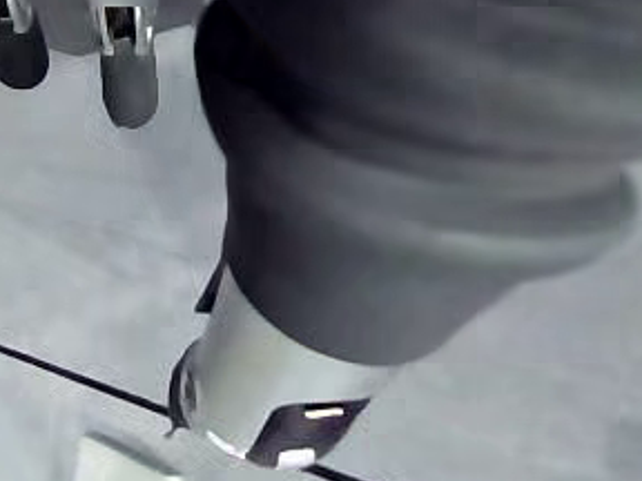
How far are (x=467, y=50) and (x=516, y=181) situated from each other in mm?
13

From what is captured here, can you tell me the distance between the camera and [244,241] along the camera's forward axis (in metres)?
0.072

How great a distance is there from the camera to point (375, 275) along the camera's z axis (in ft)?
0.211

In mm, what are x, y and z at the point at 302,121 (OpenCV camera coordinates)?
(-2, -10, 55)

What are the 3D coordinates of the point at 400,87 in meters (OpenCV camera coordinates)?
(0.006, -0.011, 0.050)

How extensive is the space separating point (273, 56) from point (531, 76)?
1.9 cm

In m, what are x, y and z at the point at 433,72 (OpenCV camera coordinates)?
(0.008, -0.012, 0.049)

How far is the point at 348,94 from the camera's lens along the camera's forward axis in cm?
5.2

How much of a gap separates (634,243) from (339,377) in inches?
5.92

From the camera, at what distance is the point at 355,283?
6.6 centimetres

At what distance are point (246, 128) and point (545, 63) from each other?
0.94 inches

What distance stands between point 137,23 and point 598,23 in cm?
11.7

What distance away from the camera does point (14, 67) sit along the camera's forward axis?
0.242 meters

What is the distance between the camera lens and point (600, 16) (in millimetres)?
47

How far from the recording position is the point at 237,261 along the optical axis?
0.076 m

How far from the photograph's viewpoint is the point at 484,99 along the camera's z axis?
0.165 ft

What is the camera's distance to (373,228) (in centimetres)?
6.0
